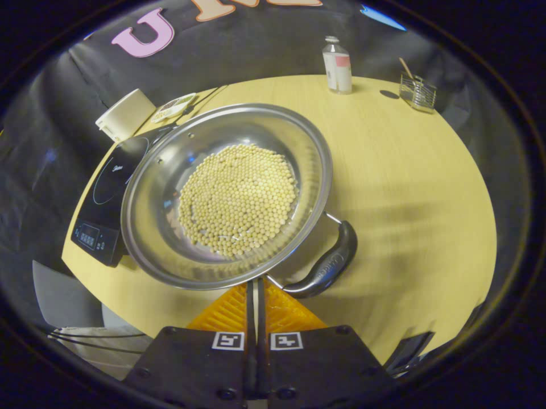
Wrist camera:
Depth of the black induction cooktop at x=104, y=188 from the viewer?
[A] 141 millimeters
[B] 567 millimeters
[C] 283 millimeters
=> C
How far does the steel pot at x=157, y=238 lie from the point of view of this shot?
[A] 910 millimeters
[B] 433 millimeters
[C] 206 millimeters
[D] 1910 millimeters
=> C
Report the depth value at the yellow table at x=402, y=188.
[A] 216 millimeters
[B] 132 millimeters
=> A
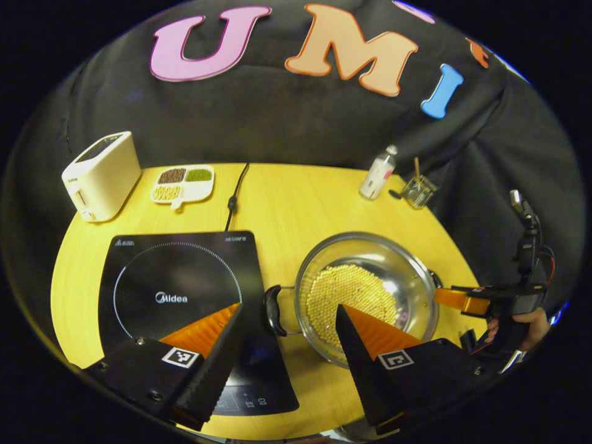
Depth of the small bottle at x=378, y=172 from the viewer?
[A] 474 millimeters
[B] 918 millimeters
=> A
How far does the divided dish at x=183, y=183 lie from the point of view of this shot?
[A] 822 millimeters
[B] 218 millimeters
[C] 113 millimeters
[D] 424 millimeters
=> D
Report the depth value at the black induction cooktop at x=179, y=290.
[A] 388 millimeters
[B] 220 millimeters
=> B
